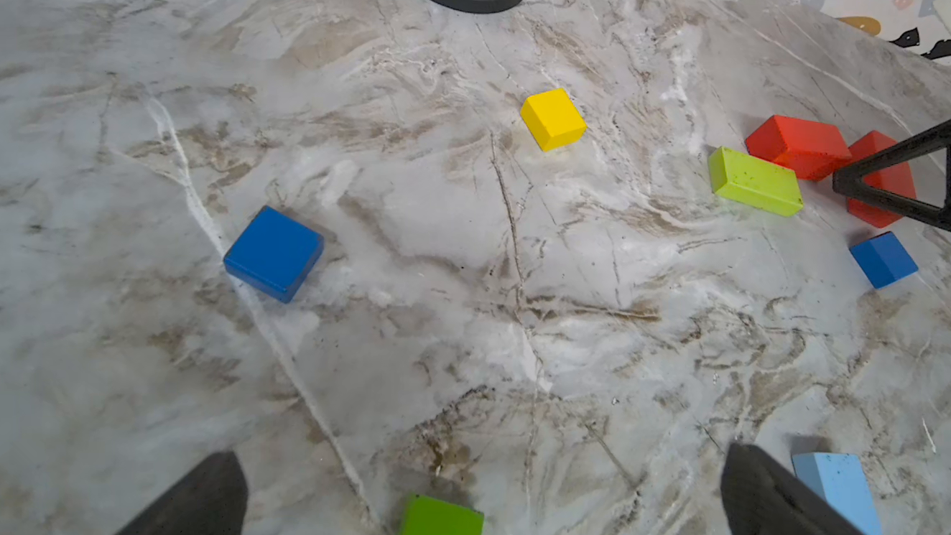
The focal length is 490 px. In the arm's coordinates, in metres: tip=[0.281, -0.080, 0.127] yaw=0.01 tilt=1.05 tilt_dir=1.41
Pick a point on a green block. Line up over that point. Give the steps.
Green block: pixel (440, 531)
Spot straight below the gripper: (392, 511)
Error right in the image ≈ 0.017 m
Error up in the image ≈ -0.006 m
Image right, in the arm's axes = (cos(yaw), sin(yaw)) = (cos(0.01), sin(0.01)) = (1.000, 0.010)
Image up, in the arm's axes = (-sin(yaw), cos(yaw)) = (-0.010, 1.000)
Move = error right * image right + error up * image up = 0.017 * (1.000, 0.010) + (-0.006) * (-0.010, 1.000) = (0.017, -0.006) m
New position = tip + move = (0.281, -0.080) + (0.017, -0.006) = (0.298, -0.086) m
Distance to move = sqrt(0.017^2 + (-0.006)^2) = 0.018 m
Lined up to begin with (within 0.02 m)? 0.018 < 0.02, so yes
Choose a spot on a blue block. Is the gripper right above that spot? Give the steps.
Blue block: pixel (273, 256)
Spot straight below the gripper: (392, 511)
Error right in the image ≈ -0.062 m
Error up in the image ≈ 0.089 m
Image right, in the arm's axes = (cos(yaw), sin(yaw)) = (cos(0.01), sin(0.01)) = (1.000, 0.010)
Image up, in the arm's axes = (-sin(yaw), cos(yaw)) = (-0.010, 1.000)
Move = error right * image right + error up * image up = -0.062 * (1.000, 0.010) + 0.089 * (-0.010, 1.000) = (-0.063, 0.088) m
New position = tip + move = (0.281, -0.080) + (-0.063, 0.088) = (0.218, 0.008) m
Distance to move = sqrt((-0.063)^2 + 0.088^2) = 0.108 m
Lined up (within 0.02 m)? 0.108 >= 0.02, so no
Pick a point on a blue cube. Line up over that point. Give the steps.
Blue cube: pixel (885, 262)
Spot straight below the gripper: (392, 511)
Error right in the image ≈ 0.314 m
Error up in the image ≈ 0.134 m
Image right, in the arm's axes = (cos(yaw), sin(yaw)) = (cos(0.01), sin(0.01)) = (1.000, 0.010)
Image up, in the arm's axes = (-sin(yaw), cos(yaw)) = (-0.010, 1.000)
Move = error right * image right + error up * image up = 0.314 * (1.000, 0.010) + 0.134 * (-0.010, 1.000) = (0.313, 0.137) m
New position = tip + move = (0.281, -0.080) + (0.313, 0.137) = (0.594, 0.057) m
Distance to move = sqrt(0.313^2 + 0.137^2) = 0.342 m
Lined up to begin with (within 0.02 m)? 0.342 >= 0.02, so no
